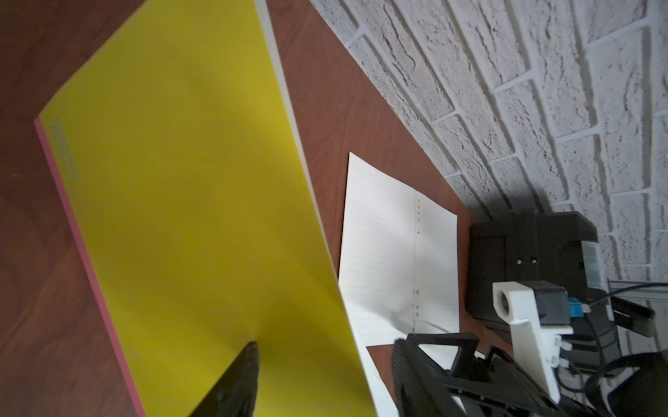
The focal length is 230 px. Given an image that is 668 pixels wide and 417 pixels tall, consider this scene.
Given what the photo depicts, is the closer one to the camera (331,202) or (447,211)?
(331,202)

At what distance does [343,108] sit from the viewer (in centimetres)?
29.6

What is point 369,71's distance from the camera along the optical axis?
357 mm

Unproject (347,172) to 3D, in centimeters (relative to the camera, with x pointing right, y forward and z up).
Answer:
(2.2, 28.4, 4.7)

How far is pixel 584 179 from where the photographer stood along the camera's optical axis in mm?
415

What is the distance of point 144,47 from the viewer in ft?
0.284

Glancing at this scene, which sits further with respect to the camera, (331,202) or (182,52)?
(331,202)

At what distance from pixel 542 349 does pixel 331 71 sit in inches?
13.34

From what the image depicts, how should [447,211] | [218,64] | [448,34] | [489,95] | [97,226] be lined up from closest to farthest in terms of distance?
[218,64] < [97,226] < [448,34] < [489,95] < [447,211]

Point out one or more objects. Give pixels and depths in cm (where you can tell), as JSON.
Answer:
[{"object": "reddish-brown counter", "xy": [36, 288]}, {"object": "yellow notebook", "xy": [188, 188], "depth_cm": 9.4}]

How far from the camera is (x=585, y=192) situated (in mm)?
437

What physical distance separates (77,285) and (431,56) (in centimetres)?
41.6

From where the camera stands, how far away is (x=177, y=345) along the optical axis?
0.398 feet

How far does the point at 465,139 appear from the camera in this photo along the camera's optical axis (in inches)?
16.32

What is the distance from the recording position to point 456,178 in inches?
19.51

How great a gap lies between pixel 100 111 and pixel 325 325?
0.439ft

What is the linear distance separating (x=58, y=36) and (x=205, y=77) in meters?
0.147

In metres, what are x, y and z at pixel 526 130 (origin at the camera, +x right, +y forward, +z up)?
(0.313, 0.371, 0.124)
